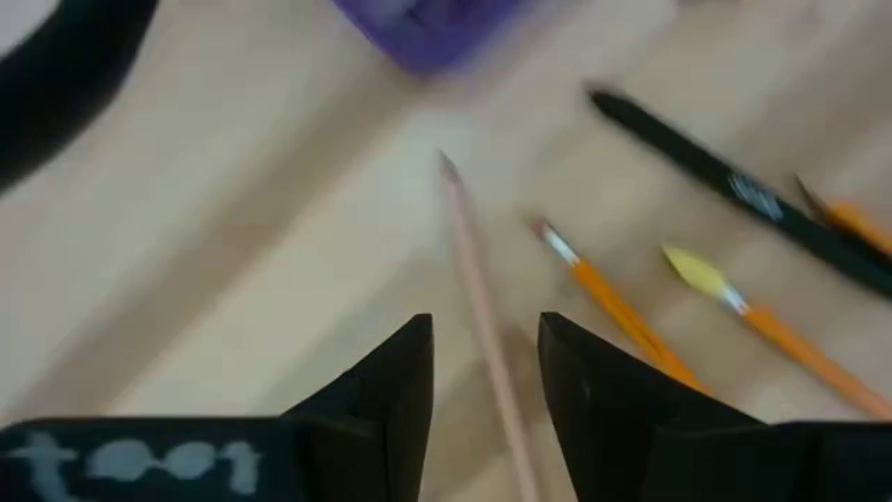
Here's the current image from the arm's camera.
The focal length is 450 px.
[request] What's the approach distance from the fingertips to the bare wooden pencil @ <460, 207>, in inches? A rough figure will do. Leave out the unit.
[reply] 3
